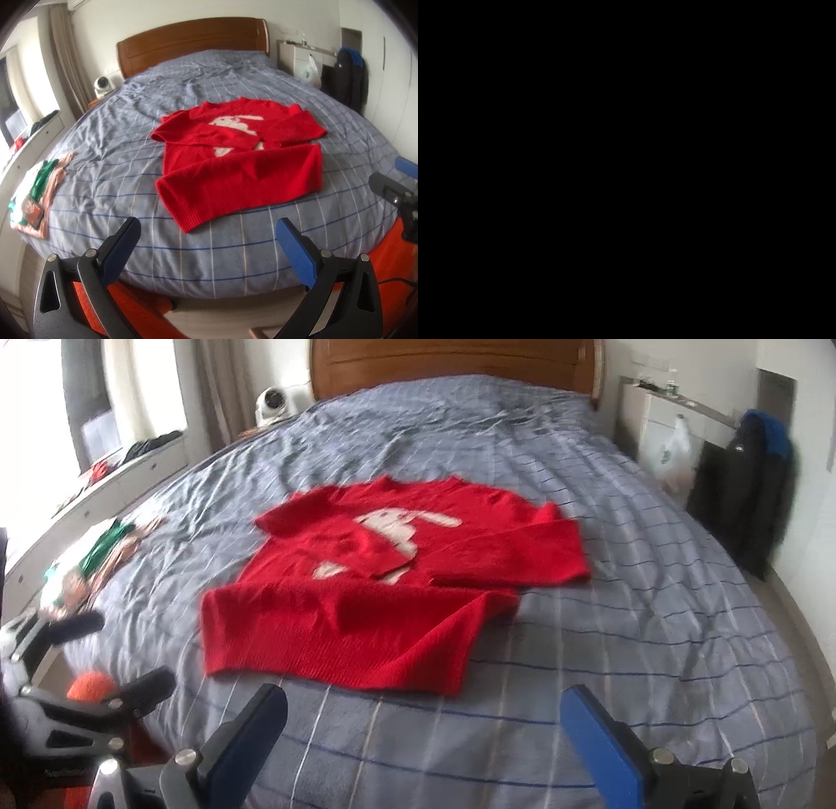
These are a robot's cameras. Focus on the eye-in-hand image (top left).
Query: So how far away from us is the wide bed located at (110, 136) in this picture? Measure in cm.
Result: 50.1
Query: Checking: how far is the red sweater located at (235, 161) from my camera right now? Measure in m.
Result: 0.288
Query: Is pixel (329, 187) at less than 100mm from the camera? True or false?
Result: false
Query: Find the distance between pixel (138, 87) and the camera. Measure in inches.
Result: 41.7
